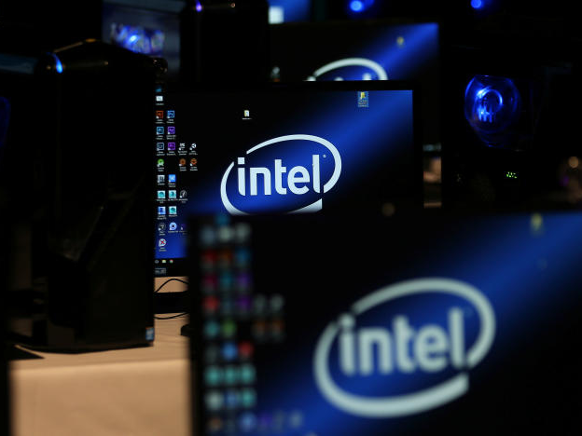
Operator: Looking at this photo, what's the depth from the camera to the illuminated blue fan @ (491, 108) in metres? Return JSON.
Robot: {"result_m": 2.21}
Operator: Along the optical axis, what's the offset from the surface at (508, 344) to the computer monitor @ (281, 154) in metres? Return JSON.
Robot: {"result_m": 0.61}
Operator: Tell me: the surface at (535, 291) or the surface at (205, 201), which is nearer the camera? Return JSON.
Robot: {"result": "surface at (535, 291)"}
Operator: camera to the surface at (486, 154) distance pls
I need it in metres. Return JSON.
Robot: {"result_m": 2.20}
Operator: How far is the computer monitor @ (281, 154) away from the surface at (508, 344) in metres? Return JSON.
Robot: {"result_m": 0.72}
